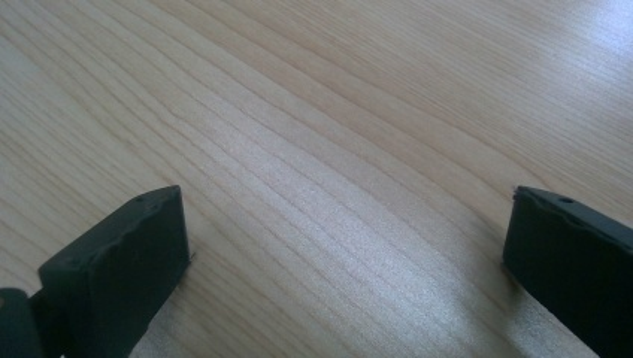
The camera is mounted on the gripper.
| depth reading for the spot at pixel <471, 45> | 134 mm |
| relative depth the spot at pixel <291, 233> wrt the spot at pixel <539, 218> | 27 mm |
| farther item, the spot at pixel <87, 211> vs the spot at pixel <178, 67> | The spot at pixel <178, 67> |
